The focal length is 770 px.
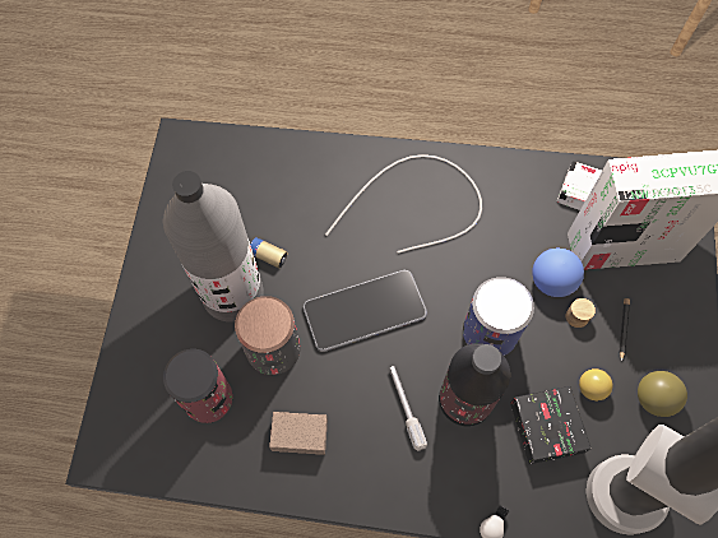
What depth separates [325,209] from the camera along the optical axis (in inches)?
44.36

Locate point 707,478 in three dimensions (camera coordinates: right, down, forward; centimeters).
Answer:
(31.1, 18.8, 71.3)

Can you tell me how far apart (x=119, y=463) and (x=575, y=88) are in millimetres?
1516

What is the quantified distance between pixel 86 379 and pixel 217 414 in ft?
2.762

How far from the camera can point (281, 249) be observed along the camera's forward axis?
1080 mm

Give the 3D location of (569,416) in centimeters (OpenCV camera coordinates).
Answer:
(26.0, 18.3, 97.5)

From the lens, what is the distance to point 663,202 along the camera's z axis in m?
0.913

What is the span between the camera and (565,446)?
96.0cm

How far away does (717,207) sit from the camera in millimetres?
939

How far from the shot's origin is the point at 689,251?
1.060 m

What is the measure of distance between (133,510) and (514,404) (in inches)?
37.65

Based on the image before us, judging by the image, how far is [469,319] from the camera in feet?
3.225

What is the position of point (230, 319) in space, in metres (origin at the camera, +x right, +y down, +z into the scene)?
(-0.178, 0.070, 1.048)

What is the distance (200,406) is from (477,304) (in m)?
0.359

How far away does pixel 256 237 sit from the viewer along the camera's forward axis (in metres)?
1.089

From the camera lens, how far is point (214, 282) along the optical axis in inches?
36.39
